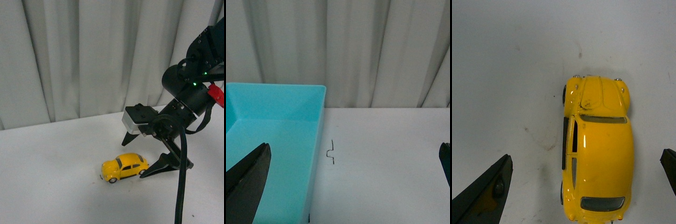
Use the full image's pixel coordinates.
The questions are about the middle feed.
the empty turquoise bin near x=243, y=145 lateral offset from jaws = 20.5 centimetres to the left
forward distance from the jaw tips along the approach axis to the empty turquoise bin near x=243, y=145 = 27.3 centimetres
